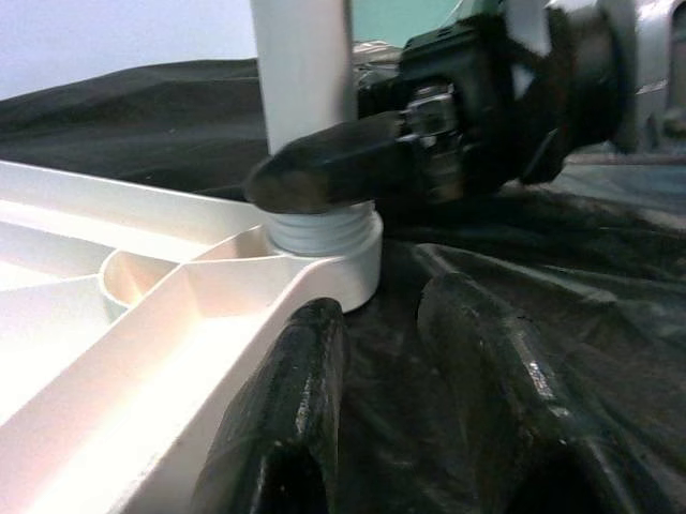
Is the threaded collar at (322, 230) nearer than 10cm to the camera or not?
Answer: No.
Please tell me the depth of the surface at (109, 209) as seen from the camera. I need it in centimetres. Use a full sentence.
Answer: The estimated depth of the surface at (109, 209) from the camera is 20.9cm.
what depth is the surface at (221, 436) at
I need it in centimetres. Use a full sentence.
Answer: Looking through the camera, the surface at (221, 436) is about 6.3cm away.
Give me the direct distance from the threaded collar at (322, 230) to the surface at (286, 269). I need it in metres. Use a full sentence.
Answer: The threaded collar at (322, 230) and the surface at (286, 269) are 0.018m apart.
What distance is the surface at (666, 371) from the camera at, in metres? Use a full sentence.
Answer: The camera sees the surface at (666, 371) at a depth of 0.141m.
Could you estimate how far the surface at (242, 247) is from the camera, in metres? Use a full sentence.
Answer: The range from the camera to the surface at (242, 247) is 0.174m.
